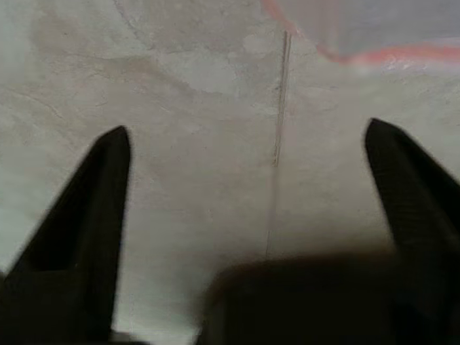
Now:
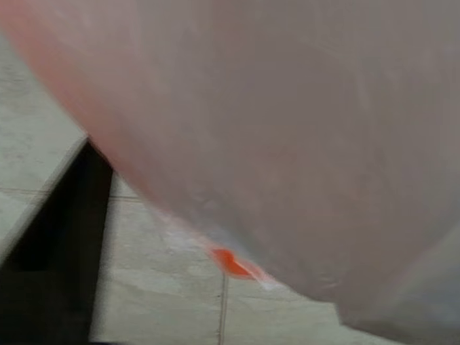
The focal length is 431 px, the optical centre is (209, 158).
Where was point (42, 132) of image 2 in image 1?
out of view
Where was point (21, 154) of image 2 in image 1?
out of view
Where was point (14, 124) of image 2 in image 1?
out of view
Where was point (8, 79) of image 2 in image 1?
out of view
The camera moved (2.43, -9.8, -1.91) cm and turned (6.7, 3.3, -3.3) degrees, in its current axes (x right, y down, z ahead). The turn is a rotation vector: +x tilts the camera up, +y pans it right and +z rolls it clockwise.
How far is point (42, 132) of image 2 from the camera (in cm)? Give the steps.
In image 1: out of view, so can't triangulate
Depth ≈ 19.1 cm
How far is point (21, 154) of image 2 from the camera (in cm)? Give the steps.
In image 1: out of view, so can't triangulate
Depth ≈ 20.3 cm
